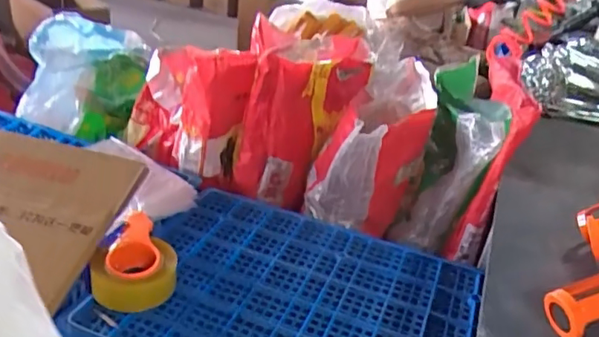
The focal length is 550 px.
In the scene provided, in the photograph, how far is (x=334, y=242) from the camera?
104.8 centimetres

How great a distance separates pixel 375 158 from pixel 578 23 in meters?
1.057

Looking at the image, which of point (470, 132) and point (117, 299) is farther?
point (470, 132)

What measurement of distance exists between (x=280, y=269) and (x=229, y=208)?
20.0cm

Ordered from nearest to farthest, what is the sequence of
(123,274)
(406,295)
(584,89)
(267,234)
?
(123,274) < (406,295) < (267,234) < (584,89)

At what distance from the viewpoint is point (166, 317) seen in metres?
0.835

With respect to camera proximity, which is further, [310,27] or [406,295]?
[310,27]

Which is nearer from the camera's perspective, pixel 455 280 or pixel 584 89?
pixel 455 280

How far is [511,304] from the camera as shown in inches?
25.10

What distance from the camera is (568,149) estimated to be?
1.063m

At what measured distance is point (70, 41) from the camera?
157.3 cm

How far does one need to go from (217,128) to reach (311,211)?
0.361 m

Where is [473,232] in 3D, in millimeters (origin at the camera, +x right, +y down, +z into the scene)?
(317, 117, 997)

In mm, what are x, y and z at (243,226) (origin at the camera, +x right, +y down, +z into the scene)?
(-109, 112, 1062)

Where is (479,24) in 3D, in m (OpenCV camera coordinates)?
(0.890, -0.714, 2.706)

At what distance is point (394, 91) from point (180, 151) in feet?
1.673

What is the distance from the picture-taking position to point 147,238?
35.02 inches

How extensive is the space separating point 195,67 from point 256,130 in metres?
0.187

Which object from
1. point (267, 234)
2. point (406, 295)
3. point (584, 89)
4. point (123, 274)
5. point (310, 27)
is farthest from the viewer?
point (310, 27)

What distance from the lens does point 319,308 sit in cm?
88.2

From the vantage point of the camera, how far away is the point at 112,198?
73.5 cm

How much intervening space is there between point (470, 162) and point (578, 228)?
0.243 meters

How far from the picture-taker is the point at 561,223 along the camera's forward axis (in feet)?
2.593
